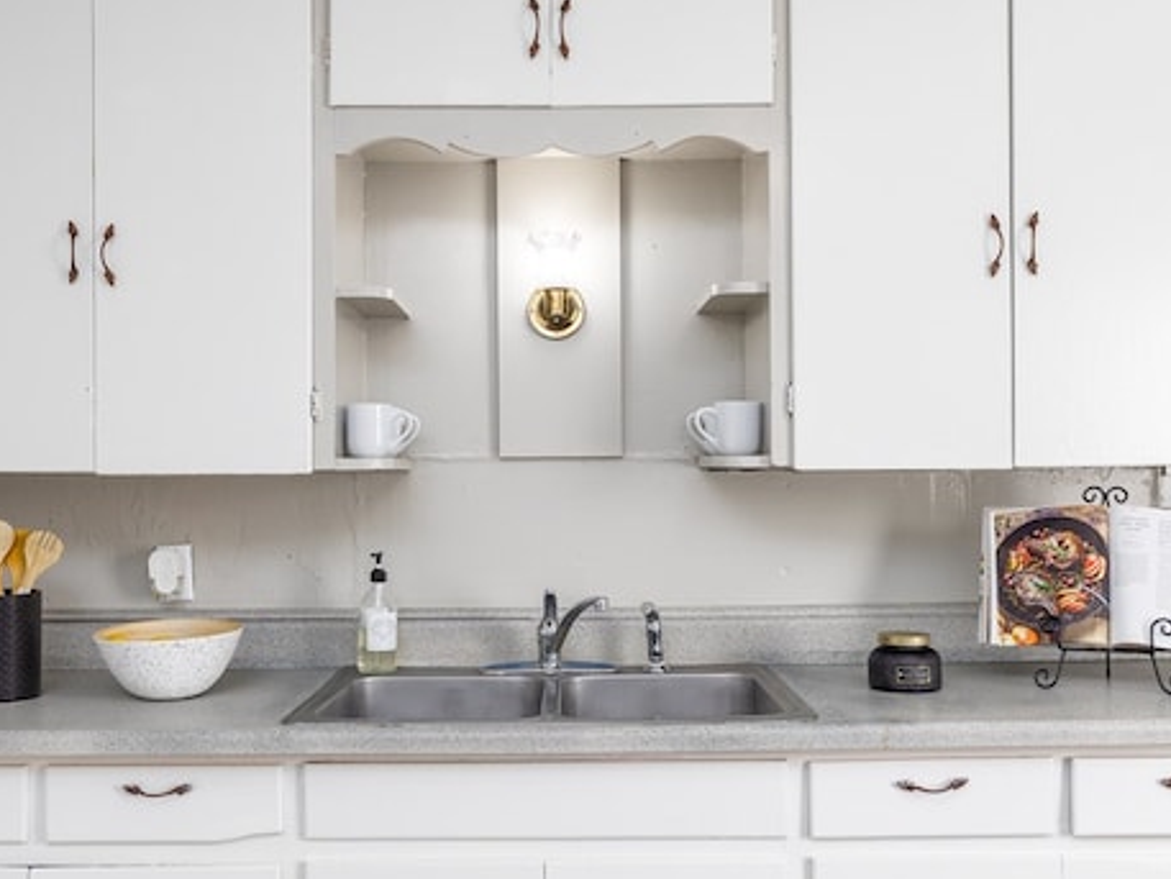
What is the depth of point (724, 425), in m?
1.985
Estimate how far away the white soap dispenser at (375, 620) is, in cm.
205.7
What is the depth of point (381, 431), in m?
1.981
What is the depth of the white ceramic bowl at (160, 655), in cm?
182.5
